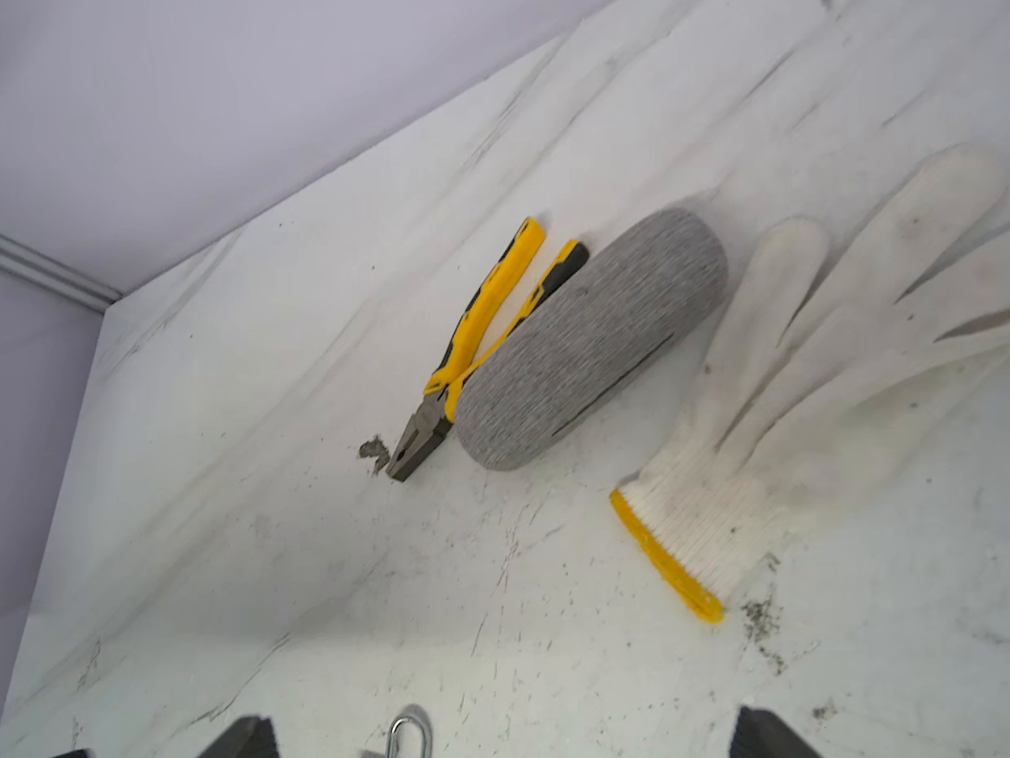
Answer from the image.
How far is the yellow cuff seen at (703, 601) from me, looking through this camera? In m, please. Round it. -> 0.23 m
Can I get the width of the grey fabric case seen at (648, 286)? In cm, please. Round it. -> 6 cm
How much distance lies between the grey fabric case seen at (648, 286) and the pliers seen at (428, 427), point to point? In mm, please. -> 152 mm
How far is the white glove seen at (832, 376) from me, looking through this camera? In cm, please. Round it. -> 23 cm
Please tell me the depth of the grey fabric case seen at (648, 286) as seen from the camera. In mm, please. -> 256 mm
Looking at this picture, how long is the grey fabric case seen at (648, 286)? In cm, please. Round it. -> 16 cm
